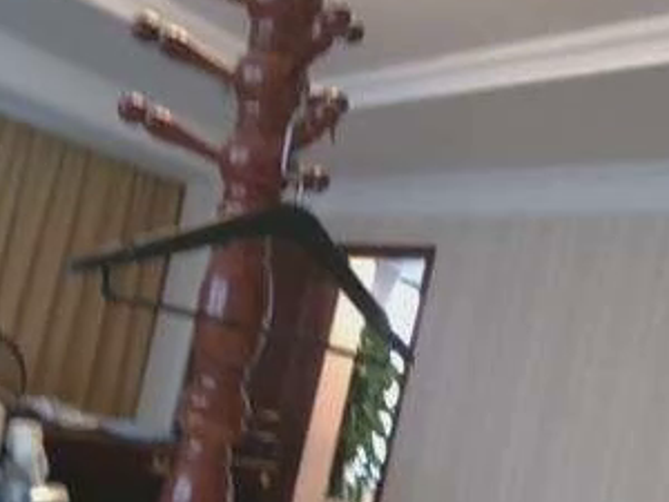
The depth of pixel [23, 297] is 4.79 metres.
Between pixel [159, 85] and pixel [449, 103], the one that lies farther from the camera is pixel [159, 85].
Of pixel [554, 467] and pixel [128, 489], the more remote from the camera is pixel [554, 467].
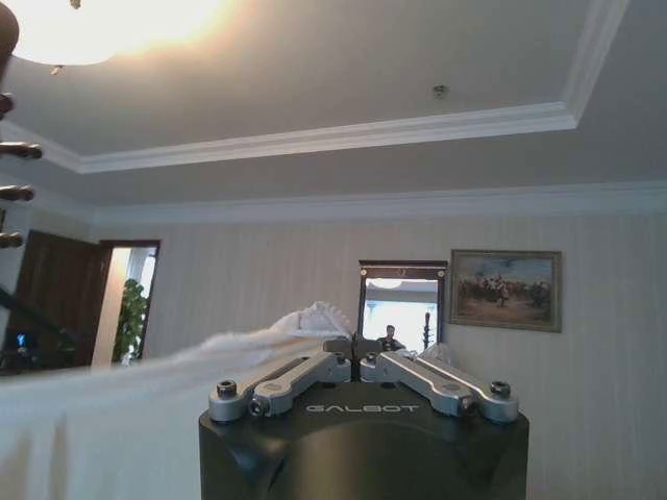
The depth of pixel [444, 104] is 2.40 metres.
